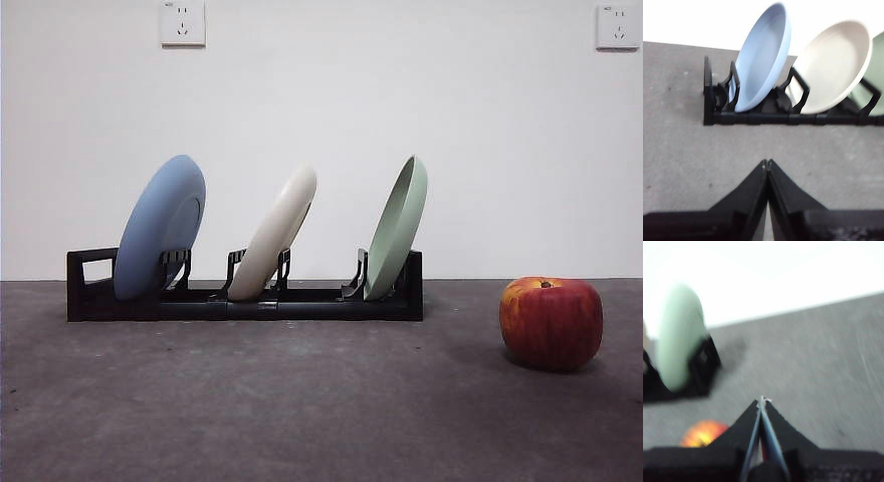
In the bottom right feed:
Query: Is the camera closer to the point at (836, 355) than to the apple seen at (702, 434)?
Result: No
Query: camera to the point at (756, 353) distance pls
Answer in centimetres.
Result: 55.9 cm
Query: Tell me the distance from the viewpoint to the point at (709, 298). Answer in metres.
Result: 0.742 m
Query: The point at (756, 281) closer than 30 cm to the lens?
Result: No
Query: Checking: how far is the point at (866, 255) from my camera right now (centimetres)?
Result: 65.8 cm
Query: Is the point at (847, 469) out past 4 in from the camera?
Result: No
